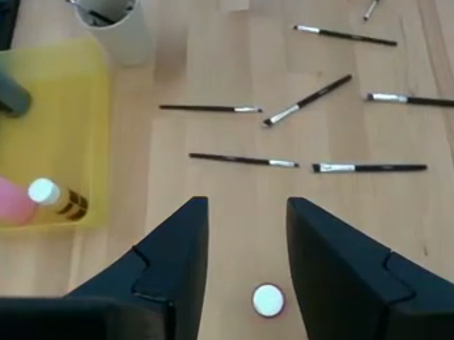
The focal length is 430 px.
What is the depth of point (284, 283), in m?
0.483
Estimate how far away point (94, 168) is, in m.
0.511
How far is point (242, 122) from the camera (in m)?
0.565
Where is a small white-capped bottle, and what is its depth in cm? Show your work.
Position in the image: (268, 300)
Opposite edges: (268, 283), (268, 317)
Size in the image = 317 - 283 = 34 px
Physical size: about 2.9 cm
Distance from the camera = focal length * physical size / size in the image = 430 * 2.9 / 34 = 36.7 cm
